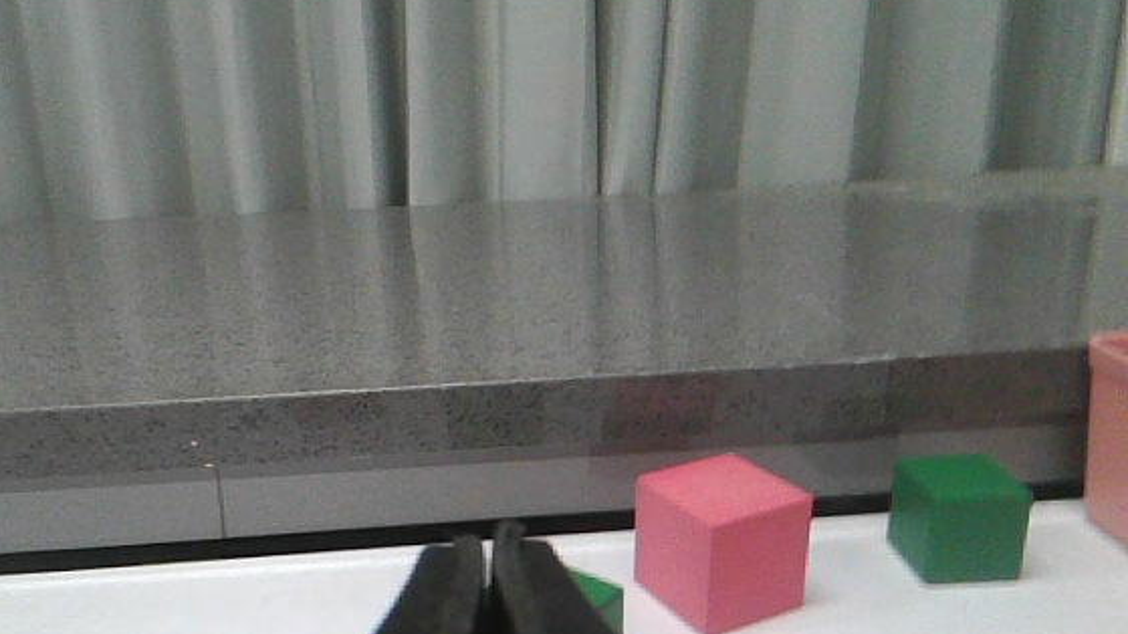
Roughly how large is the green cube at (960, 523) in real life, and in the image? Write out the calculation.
Actual span ≈ 6.5 cm
Endpoints: (960, 455), (960, 580)
Span in the image = 580 - 455 = 125 px
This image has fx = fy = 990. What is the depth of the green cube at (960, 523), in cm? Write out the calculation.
Depth = focal length × actual span / span in the image = 990 × 6.5 / 125 = 51.5 cm
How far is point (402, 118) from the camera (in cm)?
110.4
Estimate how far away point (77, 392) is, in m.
0.54
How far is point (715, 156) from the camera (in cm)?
115.9
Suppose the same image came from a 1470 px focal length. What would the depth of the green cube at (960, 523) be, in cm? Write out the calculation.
Depth = focal length × actual span / span in the image = 1470 × 6.5 / 125 = 76.4 cm
